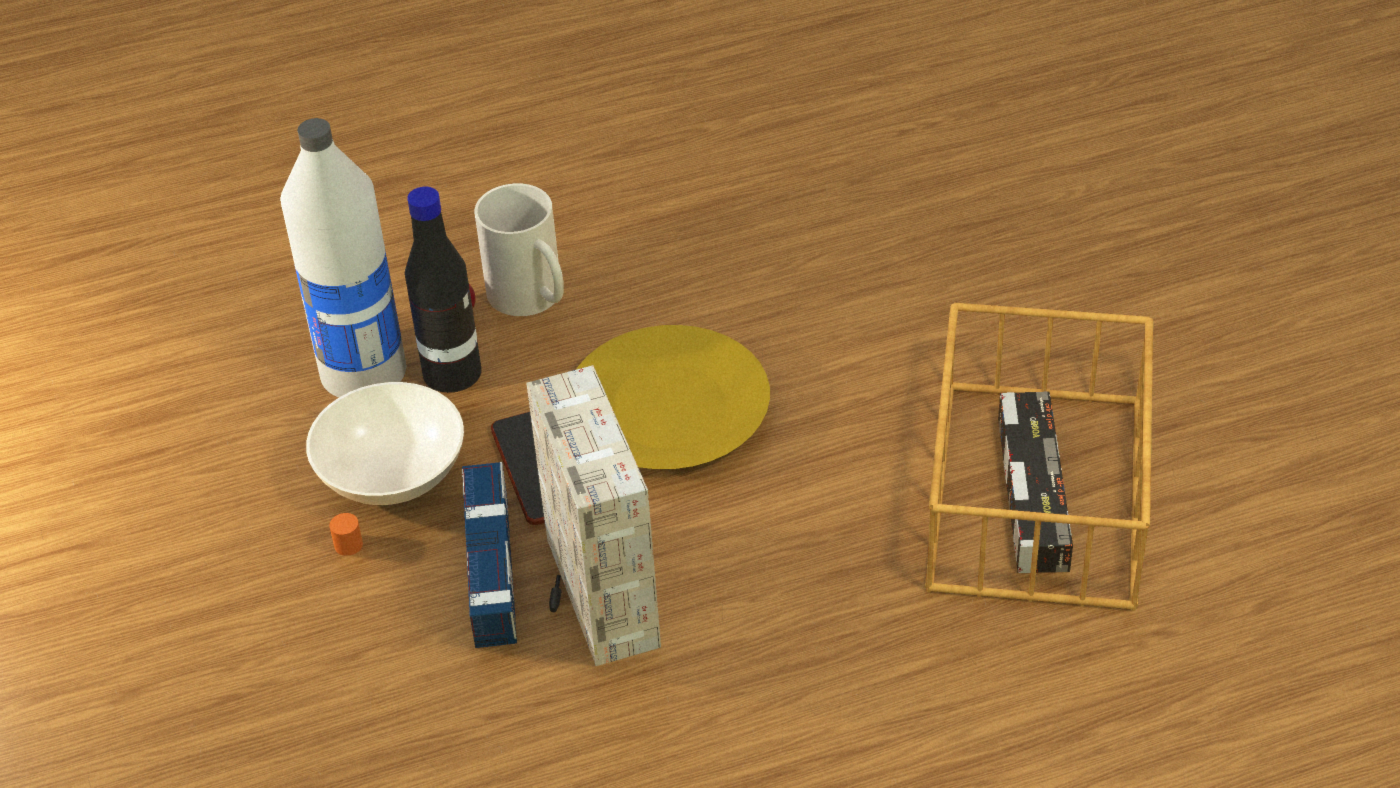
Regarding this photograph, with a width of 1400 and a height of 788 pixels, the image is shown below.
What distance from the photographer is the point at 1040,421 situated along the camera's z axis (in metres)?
2.149

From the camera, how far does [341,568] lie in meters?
2.104

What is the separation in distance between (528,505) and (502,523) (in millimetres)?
70

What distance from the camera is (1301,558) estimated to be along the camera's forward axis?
6.776 ft

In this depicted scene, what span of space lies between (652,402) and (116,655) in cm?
56.8

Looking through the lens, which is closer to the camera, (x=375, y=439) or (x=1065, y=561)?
(x=1065, y=561)

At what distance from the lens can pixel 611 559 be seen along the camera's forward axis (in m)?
1.918

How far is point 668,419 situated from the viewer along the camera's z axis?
7.280 feet

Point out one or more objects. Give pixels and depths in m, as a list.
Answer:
- box [595,514]: 1.873 m
- bowl [385,442]: 2.211 m

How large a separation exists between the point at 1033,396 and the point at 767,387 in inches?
10.23

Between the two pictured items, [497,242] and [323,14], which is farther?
[323,14]

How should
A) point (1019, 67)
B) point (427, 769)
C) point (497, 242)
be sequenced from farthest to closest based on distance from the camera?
point (1019, 67) > point (497, 242) > point (427, 769)

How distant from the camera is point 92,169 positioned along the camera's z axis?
2.541m

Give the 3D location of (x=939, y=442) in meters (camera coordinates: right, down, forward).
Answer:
(0.216, 0.044, 2.028)

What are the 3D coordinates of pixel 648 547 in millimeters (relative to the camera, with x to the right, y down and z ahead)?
(-44, 131, 1923)

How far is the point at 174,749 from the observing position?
6.444 ft

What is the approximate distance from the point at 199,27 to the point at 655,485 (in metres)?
0.959

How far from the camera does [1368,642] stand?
6.542ft
